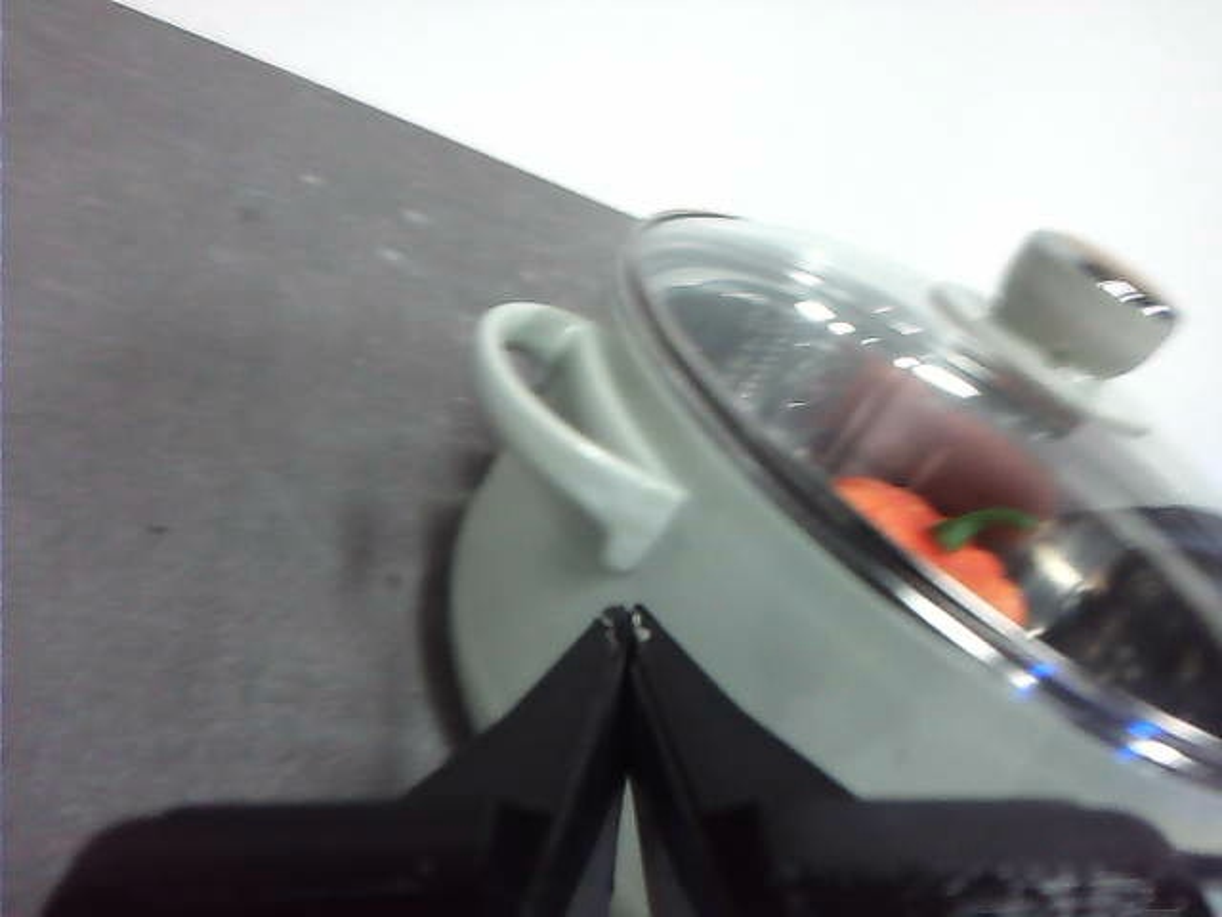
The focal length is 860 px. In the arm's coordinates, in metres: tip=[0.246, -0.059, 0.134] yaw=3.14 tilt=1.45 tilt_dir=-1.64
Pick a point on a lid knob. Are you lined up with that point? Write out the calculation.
Lid knob: pixel (1072, 300)
Spot straight below the gripper: below the picture
Gap right in the picture ≈ 0.096 m
Gap up in the picture ≈ 0.112 m
Picture right, in the arm's axes = (cos(yaw), sin(yaw)) = (cos(3.14), sin(3.14)) = (-1.000, 0.002)
Picture up, in the arm's axes = (-sin(yaw), cos(yaw)) = (-0.002, -1.000)
Move = gap right × picture right + gap up × picture up = 0.096 × (-1.000, 0.002) + 0.112 × (-0.002, -1.000) = (-0.096, -0.112) m
Goal = tip + move = (0.246, -0.059) + (-0.096, -0.112) = (0.150, -0.171) m
Distance to move = √((-0.096)² + (-0.112)²) = 0.148 m
Lined up (within 0.02 m)? 0.148 ≥ 0.02, so no
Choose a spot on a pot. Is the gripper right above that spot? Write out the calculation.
Pot: pixel (718, 453)
Spot straight below the gripper: below the picture
Gap right in the picture ≈ 0.017 m
Gap up in the picture ≈ 0.056 m
Picture right, in the arm's axes = (cos(yaw), sin(yaw)) = (cos(3.14), sin(3.14)) = (-1.000, 0.002)
Picture up, in the arm's axes = (-sin(yaw), cos(yaw)) = (-0.002, -1.000)
Move = gap right × picture right + gap up × picture up = 0.017 × (-1.000, 0.002) + 0.056 × (-0.002, -1.000) = (-0.017, -0.056) m
Goal = tip + move = (0.246, -0.059) + (-0.017, -0.056) = (0.229, -0.115) m
Distance to move = √((-0.017)² + (-0.056)²) = 0.059 m
Lined up (within 0.02 m)? 0.059 ≥ 0.02, so no
